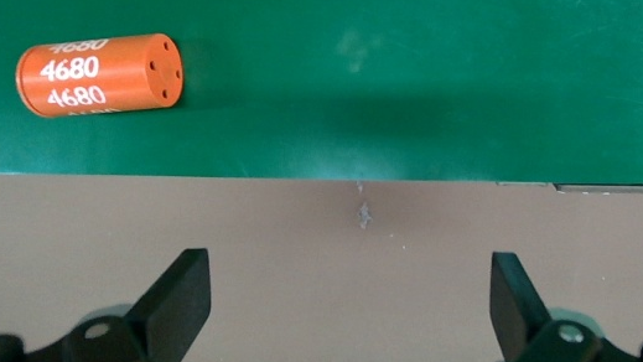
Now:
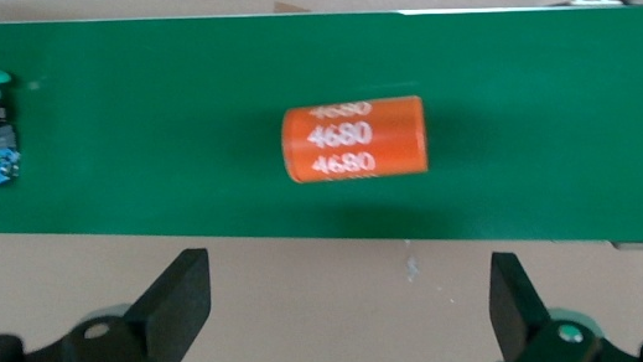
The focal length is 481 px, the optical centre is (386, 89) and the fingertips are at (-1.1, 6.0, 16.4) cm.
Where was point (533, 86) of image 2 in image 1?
[476, 26]
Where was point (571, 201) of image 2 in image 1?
[515, 143]
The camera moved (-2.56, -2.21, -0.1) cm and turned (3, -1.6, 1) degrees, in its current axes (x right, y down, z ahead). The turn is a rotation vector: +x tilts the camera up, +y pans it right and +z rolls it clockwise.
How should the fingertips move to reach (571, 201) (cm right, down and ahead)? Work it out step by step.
Same point in image 1: (515, 143)
Lens distortion: small
Corrected for the turn = (515, 143) rotated by (-3, 1.6, -1) degrees = (532, 167)
Shift in x = 532 - 571 = -39 px
Pixels from centre = 532 - 386 = 146 px
Depth = (focal length · move right - pixels from centre · move ahead) / shift = (481 · (-2.56) - 146 · (-0.1)) / (-39) = (-1231.36 - (-14.6)) / (-39) = -1216.76 / (-39) = 31.2 cm
Right of the camera ≈ 12.2 cm
Down from the camera ≈ 7.3 cm
Offset = (right, down, depth) - fingertips = (12.2, 7.3, 31.2) - (-1.1, 6.0, 16.4) = (13.3, 1.3, 14.8) cm
Between the fingers? no
